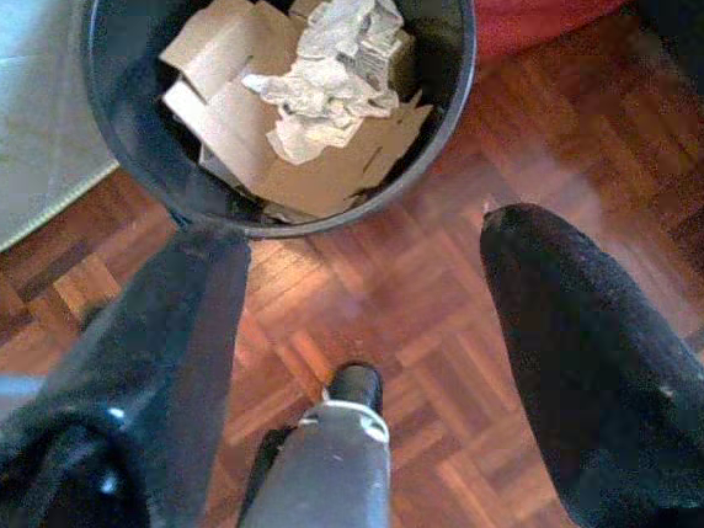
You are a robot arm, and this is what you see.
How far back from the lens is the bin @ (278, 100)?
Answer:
Somewhere near 49.1 centimetres.
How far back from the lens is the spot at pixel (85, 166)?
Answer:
Somewhere near 60.1 centimetres.
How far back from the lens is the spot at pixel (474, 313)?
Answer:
Somewhere near 62.9 centimetres.
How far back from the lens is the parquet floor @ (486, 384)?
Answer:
Somewhere near 62.6 centimetres.
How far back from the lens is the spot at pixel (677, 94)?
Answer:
Somewhere near 61.7 centimetres.
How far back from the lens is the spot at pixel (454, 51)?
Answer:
Somewhere near 36.6 centimetres.
